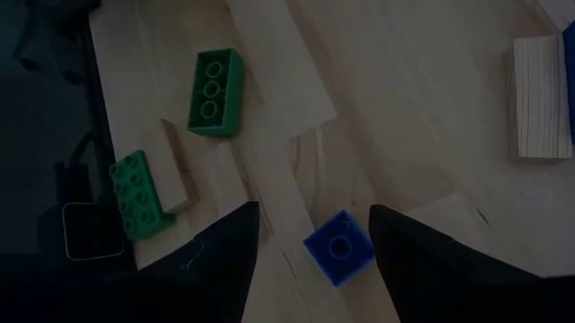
Tell the distance of the fingers tips to the small green studded brick at (145, 219). A rough figure will do.
=> The gap from the gripper tips to the small green studded brick at (145, 219) is around 17 cm.
Tell the distance of the fingers tips to the small blue brick at (338, 245). A rough figure will do.
=> The gap from the gripper tips to the small blue brick at (338, 245) is around 7 cm.
